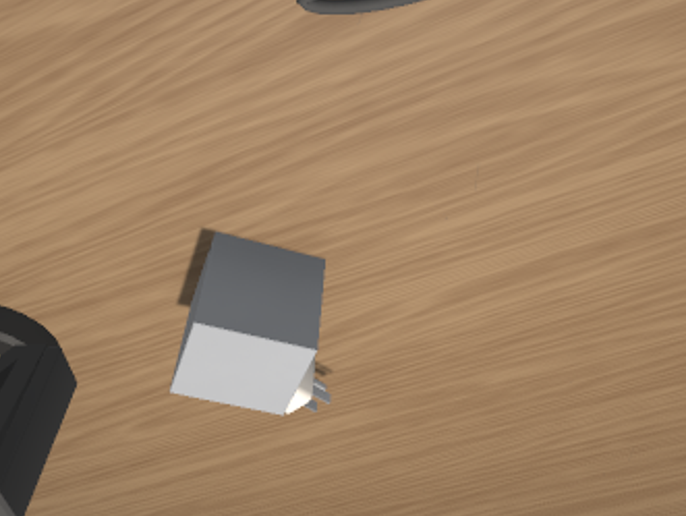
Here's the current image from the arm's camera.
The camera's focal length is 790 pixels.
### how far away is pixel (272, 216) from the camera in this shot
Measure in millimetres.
Approximately 426 millimetres

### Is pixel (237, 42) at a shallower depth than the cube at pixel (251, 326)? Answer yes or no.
Yes

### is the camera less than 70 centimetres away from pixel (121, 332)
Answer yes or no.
Yes

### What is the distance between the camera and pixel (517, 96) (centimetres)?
Approximately 36.0 centimetres

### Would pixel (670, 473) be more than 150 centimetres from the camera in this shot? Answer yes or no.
No

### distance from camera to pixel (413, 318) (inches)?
Approximately 19.0 inches

